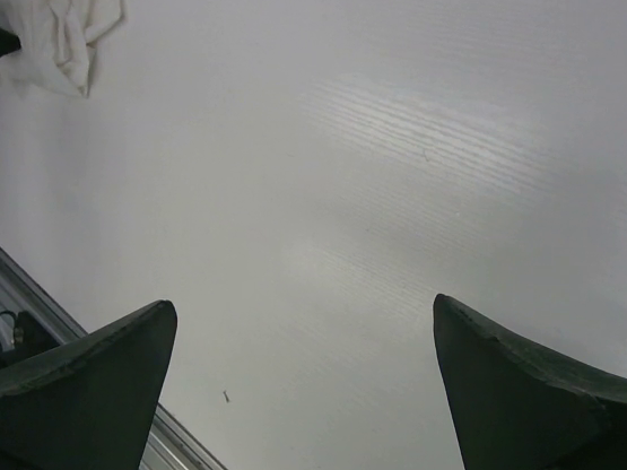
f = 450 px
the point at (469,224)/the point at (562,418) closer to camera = point at (562,418)
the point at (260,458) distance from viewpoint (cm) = 41.1
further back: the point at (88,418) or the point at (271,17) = point at (271,17)
